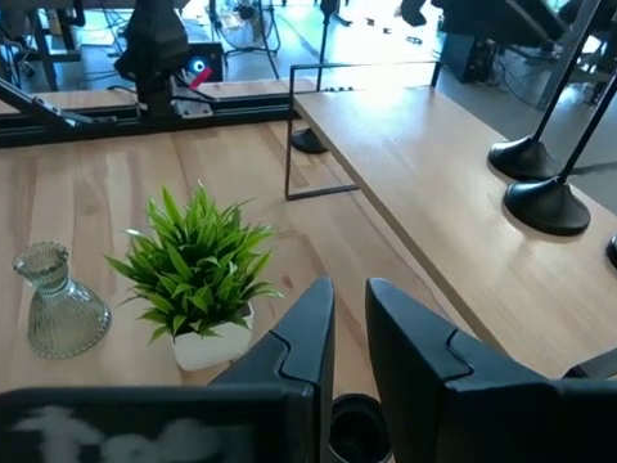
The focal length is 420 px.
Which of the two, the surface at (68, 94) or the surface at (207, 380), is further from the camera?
The surface at (68, 94).

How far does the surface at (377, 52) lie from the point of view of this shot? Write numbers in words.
Three thousand five hundred sixteen millimetres.

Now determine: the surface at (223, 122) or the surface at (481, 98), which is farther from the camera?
The surface at (481, 98).

